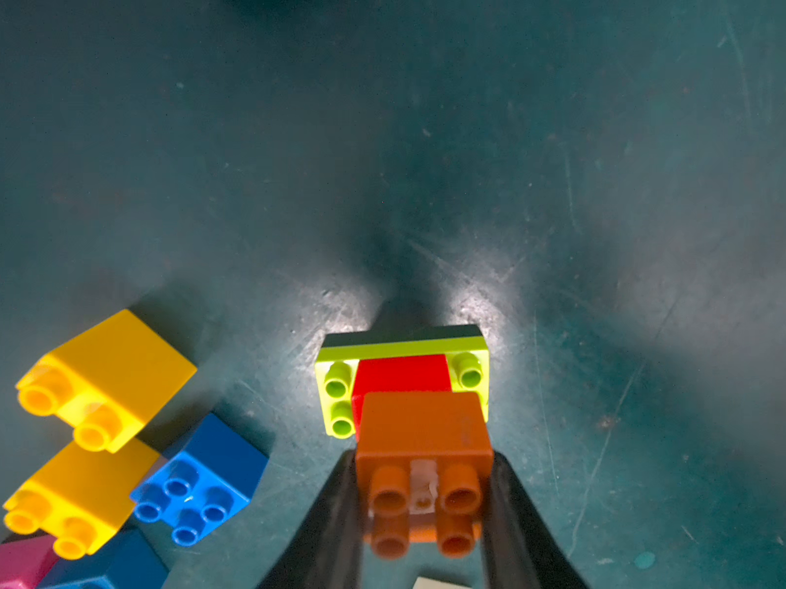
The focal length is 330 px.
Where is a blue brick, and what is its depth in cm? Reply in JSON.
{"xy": [201, 487], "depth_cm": 12.2}
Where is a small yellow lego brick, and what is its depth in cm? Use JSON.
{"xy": [113, 375], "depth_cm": 10.2}
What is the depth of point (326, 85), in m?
0.096
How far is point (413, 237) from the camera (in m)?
0.112
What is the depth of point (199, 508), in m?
0.124
